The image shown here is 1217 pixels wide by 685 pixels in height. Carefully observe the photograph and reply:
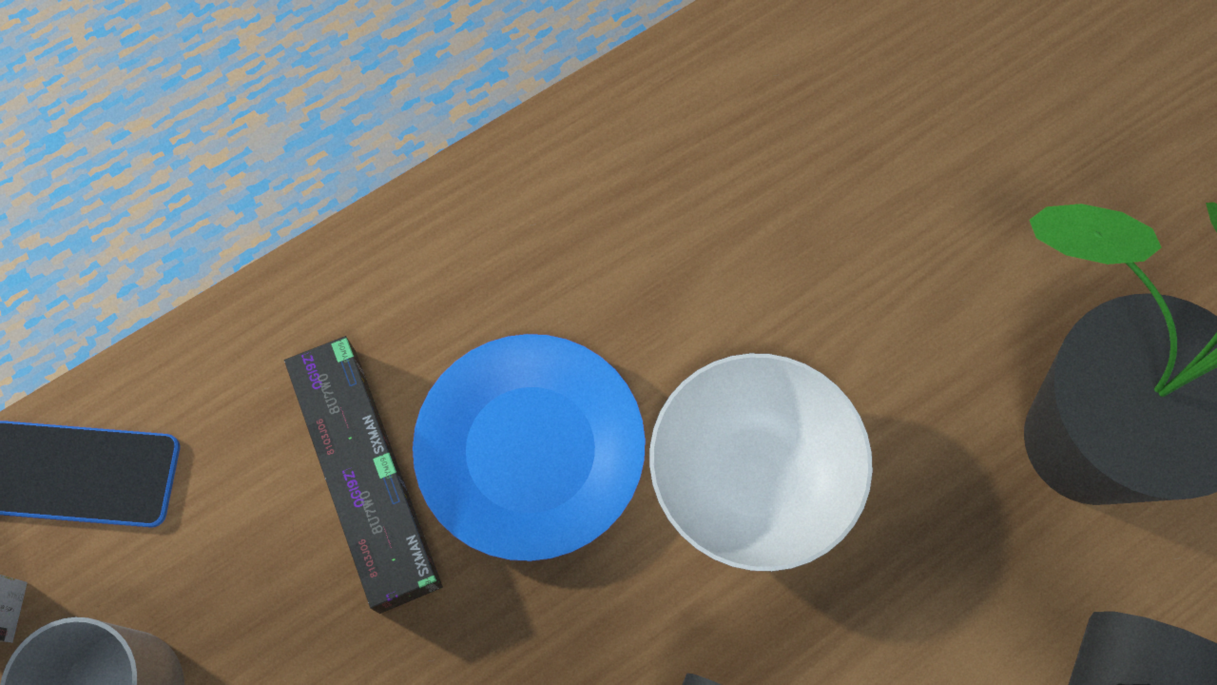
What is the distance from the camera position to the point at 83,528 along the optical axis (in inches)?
35.57

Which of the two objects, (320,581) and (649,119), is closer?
(320,581)

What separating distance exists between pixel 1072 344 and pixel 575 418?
36.5 centimetres

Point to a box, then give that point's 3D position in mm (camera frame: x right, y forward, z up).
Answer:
[362,476], at (-181, 876, -99)

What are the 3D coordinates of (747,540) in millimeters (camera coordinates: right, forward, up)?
(104, 884, -148)

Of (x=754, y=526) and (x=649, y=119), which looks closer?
(x=754, y=526)

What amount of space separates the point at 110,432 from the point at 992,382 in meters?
0.689

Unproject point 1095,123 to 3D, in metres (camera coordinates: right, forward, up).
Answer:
(0.415, 1.011, 0.186)

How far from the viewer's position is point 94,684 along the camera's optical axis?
0.863 meters

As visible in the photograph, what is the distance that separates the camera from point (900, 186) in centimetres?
99.3

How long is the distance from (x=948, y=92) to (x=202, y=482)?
694mm

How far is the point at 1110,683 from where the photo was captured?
0.516 m

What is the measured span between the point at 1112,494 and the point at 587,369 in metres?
0.389

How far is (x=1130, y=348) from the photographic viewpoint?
80.9 cm

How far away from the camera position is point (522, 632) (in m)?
0.877

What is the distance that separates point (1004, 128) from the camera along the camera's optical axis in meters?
1.010

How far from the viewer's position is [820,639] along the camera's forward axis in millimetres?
874

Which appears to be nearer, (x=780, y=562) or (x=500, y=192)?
(x=780, y=562)
